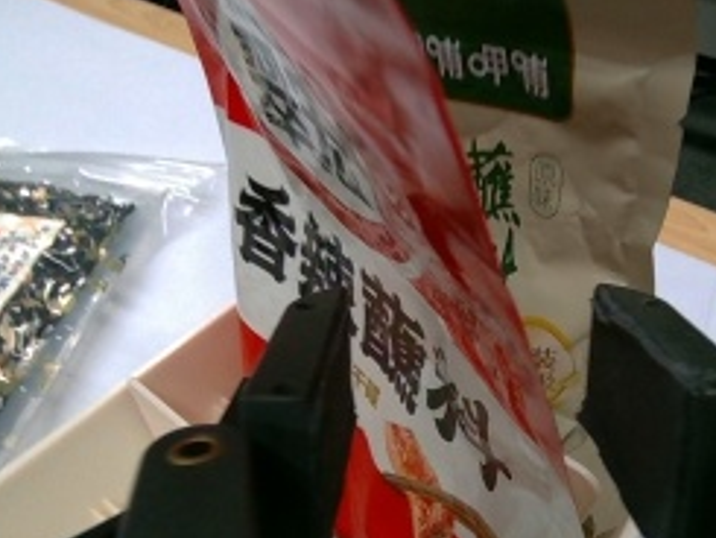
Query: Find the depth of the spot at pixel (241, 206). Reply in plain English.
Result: I'd estimate 7 in.
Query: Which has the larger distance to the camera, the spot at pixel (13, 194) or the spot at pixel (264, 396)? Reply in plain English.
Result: The spot at pixel (13, 194) is deeper.
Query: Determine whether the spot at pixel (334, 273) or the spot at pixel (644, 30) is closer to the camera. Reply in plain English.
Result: The spot at pixel (644, 30).
